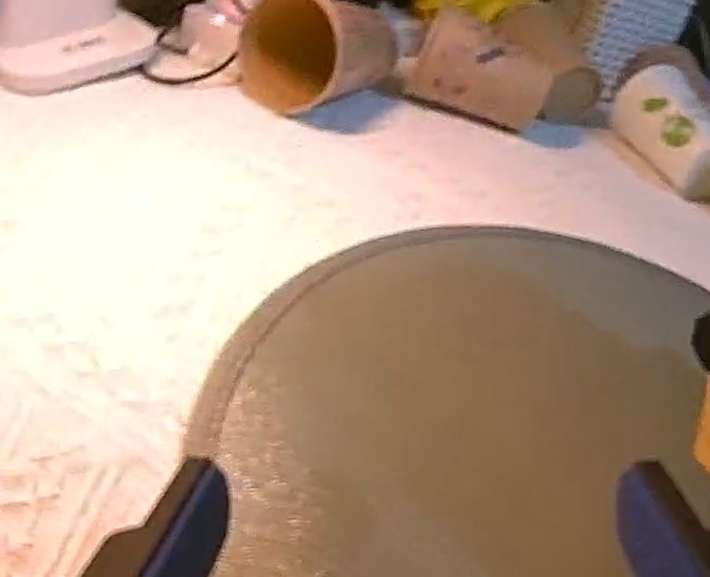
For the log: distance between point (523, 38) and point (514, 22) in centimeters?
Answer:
Approximately 2.0 centimetres
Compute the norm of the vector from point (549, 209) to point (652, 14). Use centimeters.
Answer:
Approximately 27.3 centimetres
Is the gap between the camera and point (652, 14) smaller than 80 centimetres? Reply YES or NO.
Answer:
YES
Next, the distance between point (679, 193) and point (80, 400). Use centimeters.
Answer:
Approximately 38.5 centimetres
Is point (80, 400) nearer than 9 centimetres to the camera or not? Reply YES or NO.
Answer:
NO
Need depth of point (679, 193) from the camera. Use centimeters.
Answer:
Approximately 39.5 centimetres
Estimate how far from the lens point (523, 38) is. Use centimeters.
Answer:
Approximately 43.3 centimetres
